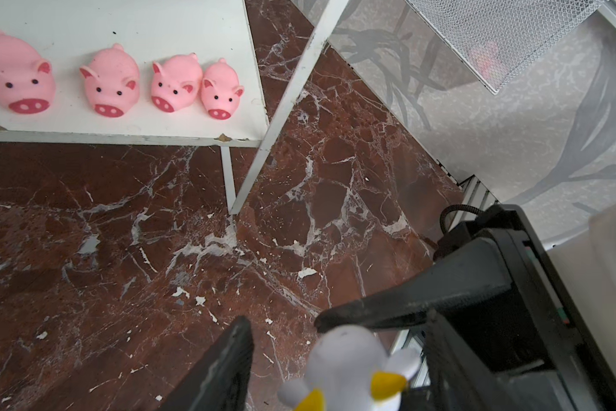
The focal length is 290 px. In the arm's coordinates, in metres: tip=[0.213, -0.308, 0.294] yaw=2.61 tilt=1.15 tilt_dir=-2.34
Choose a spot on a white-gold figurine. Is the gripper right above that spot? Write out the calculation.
White-gold figurine: at (353, 374)
Where the gripper would land: (336, 333)
Gap right in the image ≈ -0.001 m
Gap up in the image ≈ -0.011 m
Image right, in the arm's axes = (cos(yaw), sin(yaw)) = (cos(2.61), sin(2.61)) = (-0.862, 0.507)
Image up, in the arm's axes = (-sin(yaw), cos(yaw)) = (-0.507, -0.862)
Move = gap right * image right + gap up * image up = -0.001 * (-0.862, 0.507) + (-0.011) * (-0.507, -0.862) = (0.006, 0.009) m
Goal = tip + move = (0.213, -0.308) + (0.006, 0.009) = (0.219, -0.299) m
Length of the move = sqrt(0.006^2 + 0.009^2) = 0.011 m
Lined up (within 0.02 m)? 0.011 < 0.02, so yes
